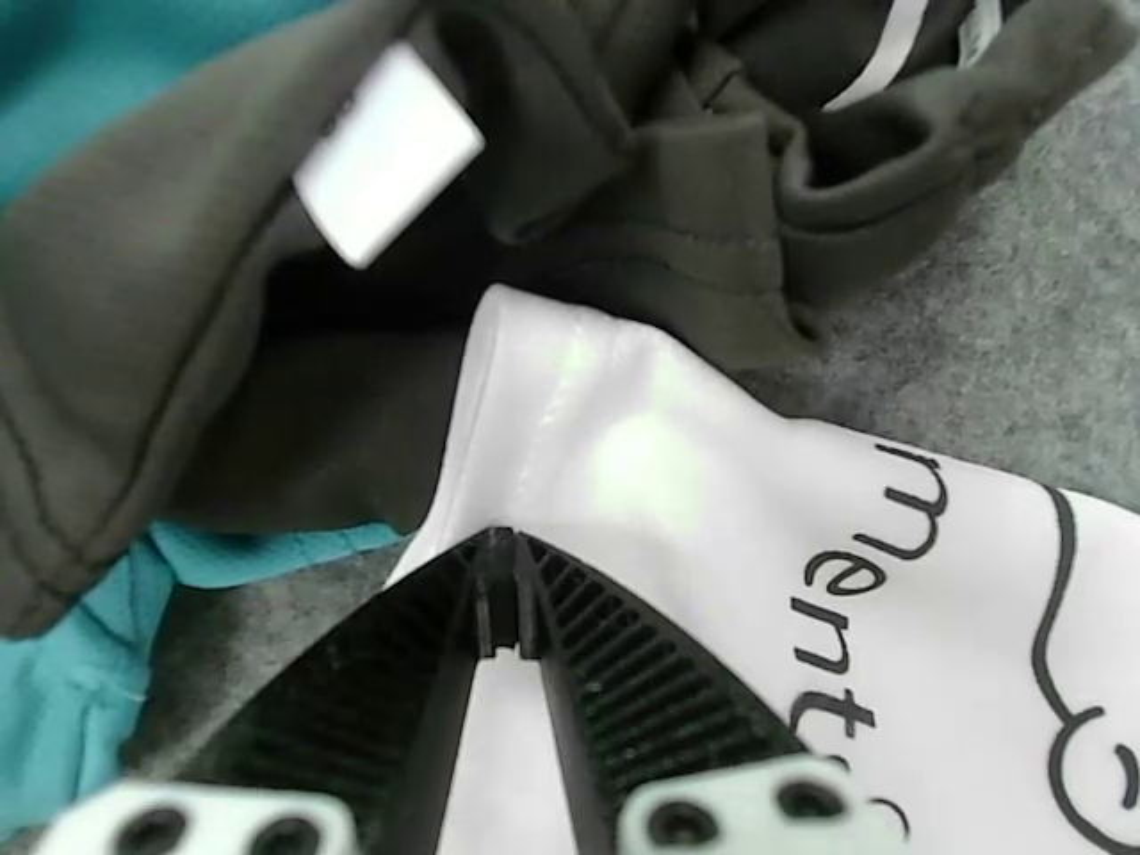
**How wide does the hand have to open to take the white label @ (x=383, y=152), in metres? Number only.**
0.011

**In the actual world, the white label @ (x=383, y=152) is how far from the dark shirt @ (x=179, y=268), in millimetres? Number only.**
20

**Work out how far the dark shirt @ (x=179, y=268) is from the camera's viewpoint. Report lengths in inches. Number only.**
2.8

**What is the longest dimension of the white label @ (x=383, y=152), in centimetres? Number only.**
1.6

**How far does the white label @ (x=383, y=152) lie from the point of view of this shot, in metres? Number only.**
0.070

